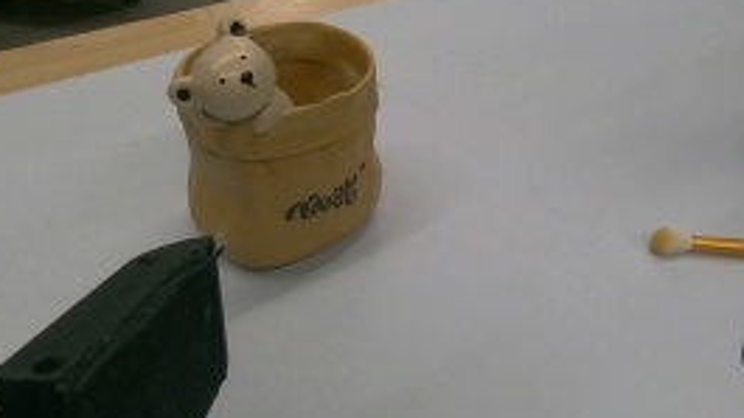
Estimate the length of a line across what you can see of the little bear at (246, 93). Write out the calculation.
True size ~ 3.2 cm
Opposite edges: (199, 53), (276, 118)
Size in the image = sqrt((276 - 199)**2 + (118 - 53)**2) = 101 px
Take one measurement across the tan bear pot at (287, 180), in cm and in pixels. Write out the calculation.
True size ~ 7.0 cm
Opposite edges: (188, 148), (371, 141)
Size in the image = sqrt((371 - 188)**2 + (148 - 141)**2) = 183 px
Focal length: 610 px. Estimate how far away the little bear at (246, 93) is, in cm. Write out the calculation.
Distance from the camera = focal length * true size / size in the image = 610 * 3.2 / 101 = 19.3 cm
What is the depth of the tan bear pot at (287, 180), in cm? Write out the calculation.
Distance from the camera = focal length * true size / size in the image = 610 * 7.0 / 183 = 23.3 cm
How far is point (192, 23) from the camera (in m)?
0.45
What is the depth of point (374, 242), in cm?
27.6
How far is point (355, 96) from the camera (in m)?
0.23
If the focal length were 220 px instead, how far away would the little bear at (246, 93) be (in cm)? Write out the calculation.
Distance from the camera = focal length * true size / size in the image = 220 * 3.2 / 101 = 7.0 cm
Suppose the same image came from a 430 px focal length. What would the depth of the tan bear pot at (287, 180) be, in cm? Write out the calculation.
Distance from the camera = focal length * true size / size in the image = 430 * 7.0 / 183 = 16.4 cm
